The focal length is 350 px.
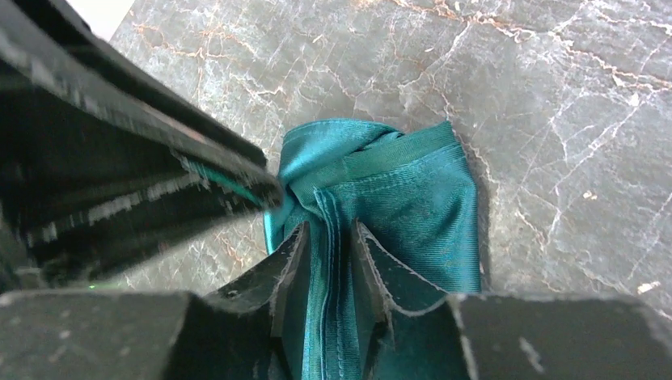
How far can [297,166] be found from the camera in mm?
147

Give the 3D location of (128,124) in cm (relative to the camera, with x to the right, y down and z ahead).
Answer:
(-6.0, -1.9, 10.0)

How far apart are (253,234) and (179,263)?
2.78 inches

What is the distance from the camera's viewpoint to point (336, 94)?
0.600 feet

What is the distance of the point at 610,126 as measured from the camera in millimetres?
114

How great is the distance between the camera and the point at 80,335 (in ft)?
0.104

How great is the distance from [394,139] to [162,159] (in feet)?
0.276

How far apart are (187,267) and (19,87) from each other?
16.0 cm

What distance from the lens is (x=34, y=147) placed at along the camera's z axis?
94mm

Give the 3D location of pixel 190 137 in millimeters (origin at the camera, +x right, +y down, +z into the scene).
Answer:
(-47, -17, 112)

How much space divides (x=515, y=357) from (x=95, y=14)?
563 mm

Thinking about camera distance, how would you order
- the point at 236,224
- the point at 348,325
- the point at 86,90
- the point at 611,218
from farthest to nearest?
the point at 236,224 → the point at 348,325 → the point at 611,218 → the point at 86,90

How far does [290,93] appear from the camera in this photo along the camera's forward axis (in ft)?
0.665

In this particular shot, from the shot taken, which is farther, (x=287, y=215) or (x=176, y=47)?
(x=176, y=47)

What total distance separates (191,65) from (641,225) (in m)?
0.287

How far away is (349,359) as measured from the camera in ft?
0.470

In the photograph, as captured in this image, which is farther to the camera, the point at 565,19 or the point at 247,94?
the point at 247,94

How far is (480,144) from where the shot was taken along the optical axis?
0.448 ft

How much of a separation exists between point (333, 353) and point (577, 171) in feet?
0.376

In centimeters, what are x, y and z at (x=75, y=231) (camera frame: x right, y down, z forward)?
(-8.0, 1.3, 10.6)

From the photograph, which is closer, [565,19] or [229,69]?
[565,19]

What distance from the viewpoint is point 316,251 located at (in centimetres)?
15.2

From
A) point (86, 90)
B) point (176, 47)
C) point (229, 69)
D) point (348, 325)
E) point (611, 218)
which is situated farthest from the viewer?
point (176, 47)
